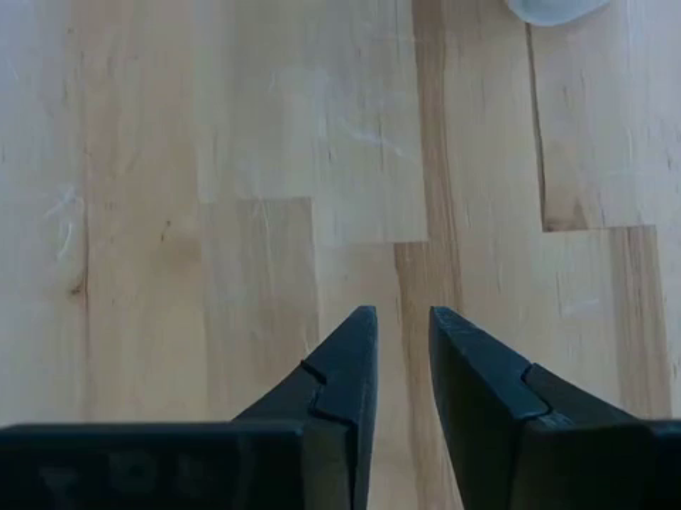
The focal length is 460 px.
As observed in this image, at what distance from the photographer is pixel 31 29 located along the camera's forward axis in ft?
0.62

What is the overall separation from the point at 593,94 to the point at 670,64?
3.2 cm

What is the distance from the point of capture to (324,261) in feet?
0.58

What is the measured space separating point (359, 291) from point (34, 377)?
129 millimetres

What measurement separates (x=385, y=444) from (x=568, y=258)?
0.10 m

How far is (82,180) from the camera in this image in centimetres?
18.4

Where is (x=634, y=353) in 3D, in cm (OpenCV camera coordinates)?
(11.1, 3.7, 16.7)

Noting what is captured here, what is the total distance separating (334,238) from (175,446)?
5.66 inches

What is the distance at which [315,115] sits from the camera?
179 millimetres

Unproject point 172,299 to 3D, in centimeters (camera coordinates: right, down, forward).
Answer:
(-6.4, 1.7, 18.0)

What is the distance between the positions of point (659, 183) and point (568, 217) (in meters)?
0.04

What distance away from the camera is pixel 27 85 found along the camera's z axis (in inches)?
7.38

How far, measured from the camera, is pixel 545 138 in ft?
0.56

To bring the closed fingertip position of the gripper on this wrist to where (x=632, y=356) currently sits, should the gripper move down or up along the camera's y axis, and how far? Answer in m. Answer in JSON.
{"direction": "down", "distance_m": 0.020}

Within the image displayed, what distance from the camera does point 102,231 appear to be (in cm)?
18.3

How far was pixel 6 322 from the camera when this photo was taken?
0.18 metres

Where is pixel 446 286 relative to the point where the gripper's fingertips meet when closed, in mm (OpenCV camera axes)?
(23, -6, 65)

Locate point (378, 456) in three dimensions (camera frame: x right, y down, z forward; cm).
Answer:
(1.4, 7.6, 17.2)

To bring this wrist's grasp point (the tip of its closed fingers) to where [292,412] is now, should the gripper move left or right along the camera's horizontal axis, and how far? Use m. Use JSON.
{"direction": "left", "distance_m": 0.023}

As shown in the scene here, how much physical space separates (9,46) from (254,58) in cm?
9.7

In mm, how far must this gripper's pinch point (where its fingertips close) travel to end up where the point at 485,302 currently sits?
74

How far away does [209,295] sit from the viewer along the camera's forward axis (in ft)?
0.59
